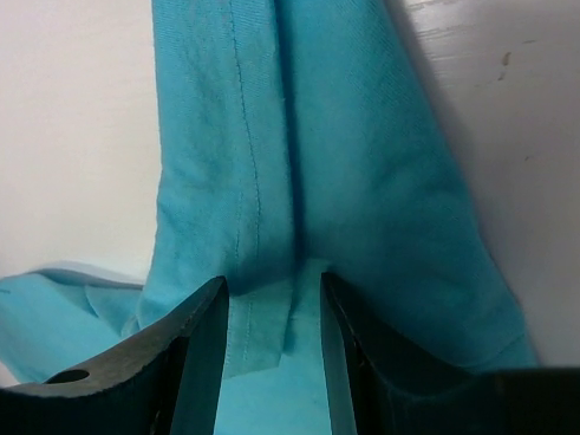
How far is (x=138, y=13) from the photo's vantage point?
14.0 cm

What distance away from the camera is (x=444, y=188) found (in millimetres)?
112

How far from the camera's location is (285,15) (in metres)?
0.117

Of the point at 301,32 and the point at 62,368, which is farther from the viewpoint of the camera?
the point at 62,368

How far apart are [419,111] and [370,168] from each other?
20 millimetres

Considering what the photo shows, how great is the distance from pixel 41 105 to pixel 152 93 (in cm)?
7.2

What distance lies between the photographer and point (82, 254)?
251 millimetres

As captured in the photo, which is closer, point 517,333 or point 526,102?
point 526,102

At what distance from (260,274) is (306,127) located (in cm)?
5.3

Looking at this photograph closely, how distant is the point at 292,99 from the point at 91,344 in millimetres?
251

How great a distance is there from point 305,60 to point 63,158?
0.140 m

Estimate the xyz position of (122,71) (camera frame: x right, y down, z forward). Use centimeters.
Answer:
(-5.7, -4.9, 15.8)

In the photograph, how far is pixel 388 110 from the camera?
11.0cm

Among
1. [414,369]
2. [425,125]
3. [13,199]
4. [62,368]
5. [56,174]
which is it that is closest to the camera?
[414,369]

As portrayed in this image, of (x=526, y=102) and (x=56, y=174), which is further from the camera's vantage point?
(x=56, y=174)

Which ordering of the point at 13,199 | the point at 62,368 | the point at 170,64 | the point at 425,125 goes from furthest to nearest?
the point at 62,368, the point at 13,199, the point at 170,64, the point at 425,125

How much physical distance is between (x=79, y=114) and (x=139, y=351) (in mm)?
130

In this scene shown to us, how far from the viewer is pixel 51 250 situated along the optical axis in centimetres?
27.2

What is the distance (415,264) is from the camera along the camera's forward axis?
0.412ft

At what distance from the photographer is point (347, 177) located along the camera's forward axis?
0.412 feet

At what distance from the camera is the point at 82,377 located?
0.072m

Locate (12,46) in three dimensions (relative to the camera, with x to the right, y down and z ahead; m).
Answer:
(-0.111, -0.068, 0.185)

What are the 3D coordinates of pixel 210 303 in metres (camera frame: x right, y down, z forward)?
(-0.020, 0.022, 0.118)
